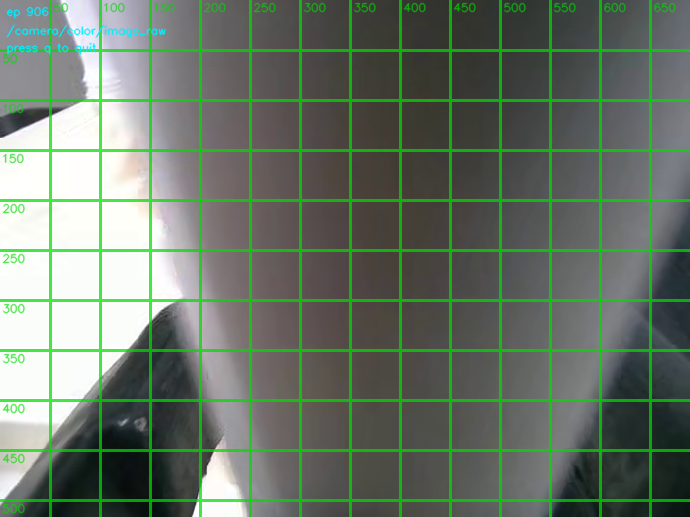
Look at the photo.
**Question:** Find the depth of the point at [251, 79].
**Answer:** 1.6 in

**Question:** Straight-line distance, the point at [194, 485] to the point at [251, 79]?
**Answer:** 2.4 in

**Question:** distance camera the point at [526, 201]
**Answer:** 1.7 in

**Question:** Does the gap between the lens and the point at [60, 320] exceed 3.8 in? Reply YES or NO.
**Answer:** YES

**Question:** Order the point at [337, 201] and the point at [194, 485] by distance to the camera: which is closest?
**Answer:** The point at [337, 201]

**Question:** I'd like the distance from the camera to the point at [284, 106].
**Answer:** 1.6 in

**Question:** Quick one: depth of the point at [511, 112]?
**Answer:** 1.5 in

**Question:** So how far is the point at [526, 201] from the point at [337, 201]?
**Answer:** 0.7 in

